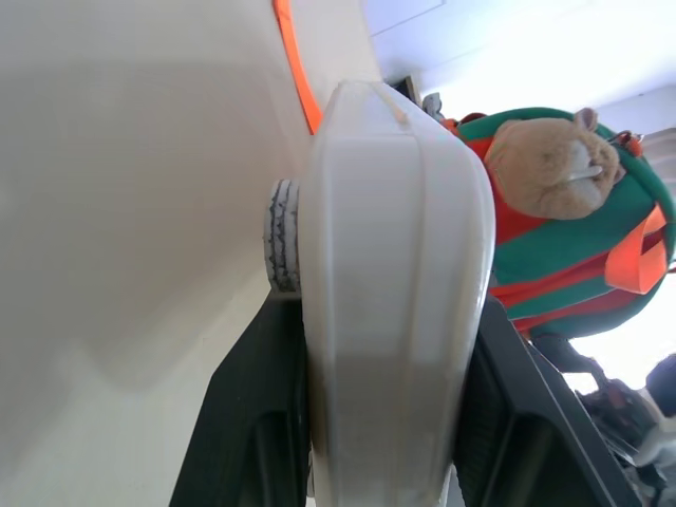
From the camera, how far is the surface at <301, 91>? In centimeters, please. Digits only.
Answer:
27.3
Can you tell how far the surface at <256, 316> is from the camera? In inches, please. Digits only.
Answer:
2.7
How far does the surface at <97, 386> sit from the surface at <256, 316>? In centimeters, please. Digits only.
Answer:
6.6
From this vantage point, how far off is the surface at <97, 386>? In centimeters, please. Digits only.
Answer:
10.7
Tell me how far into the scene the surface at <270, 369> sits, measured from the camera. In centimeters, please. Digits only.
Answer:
5.8
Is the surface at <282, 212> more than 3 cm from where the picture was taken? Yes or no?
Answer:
Yes.
